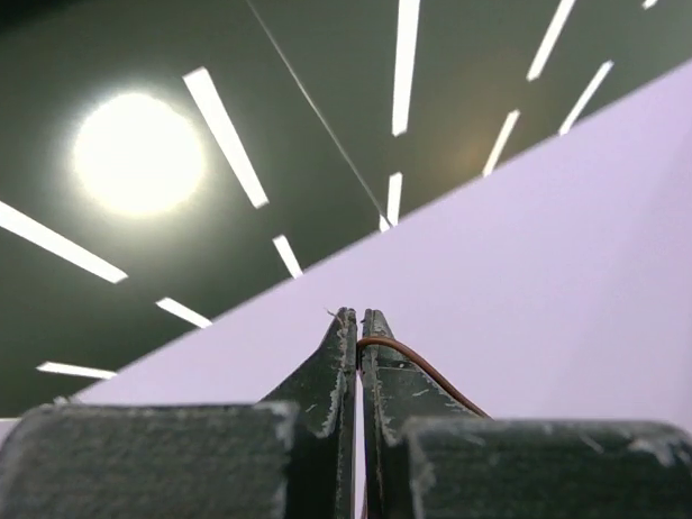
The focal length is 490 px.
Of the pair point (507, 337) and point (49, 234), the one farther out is point (507, 337).
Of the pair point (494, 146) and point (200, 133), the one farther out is point (494, 146).
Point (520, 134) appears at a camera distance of 79 cm.
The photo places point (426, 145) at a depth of 71 cm.
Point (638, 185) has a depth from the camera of 75 cm.
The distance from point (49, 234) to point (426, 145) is 50 cm.
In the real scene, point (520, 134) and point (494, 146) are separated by 5 cm, point to point.
